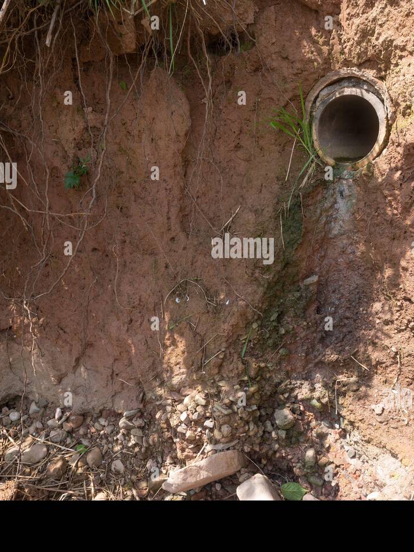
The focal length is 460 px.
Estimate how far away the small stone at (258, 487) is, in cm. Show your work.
Endpoints: (235, 493), (278, 493)
True size ≈ 22.7 cm
Size in pixels = 278 − 235 = 43 px
Distance from the camera = focal length × true size / size in pixels = 460 × 22.7 / 43 = 242.8 cm
